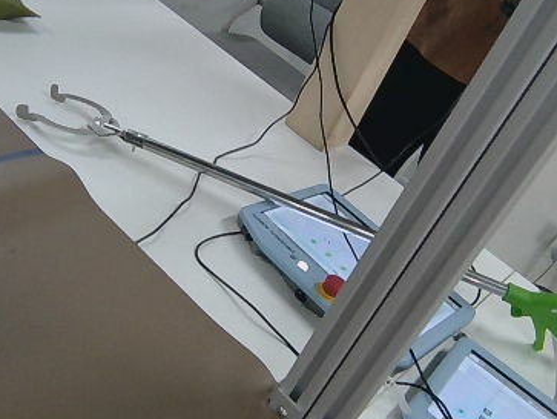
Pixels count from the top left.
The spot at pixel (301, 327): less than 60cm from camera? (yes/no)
no
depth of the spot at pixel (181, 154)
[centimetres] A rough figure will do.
about 100cm
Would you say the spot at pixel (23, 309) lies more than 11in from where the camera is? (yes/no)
yes
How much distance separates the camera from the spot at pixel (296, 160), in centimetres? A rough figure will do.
about 120cm
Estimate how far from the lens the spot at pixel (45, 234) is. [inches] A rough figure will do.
about 26in
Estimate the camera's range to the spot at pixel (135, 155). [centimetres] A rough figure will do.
about 101cm
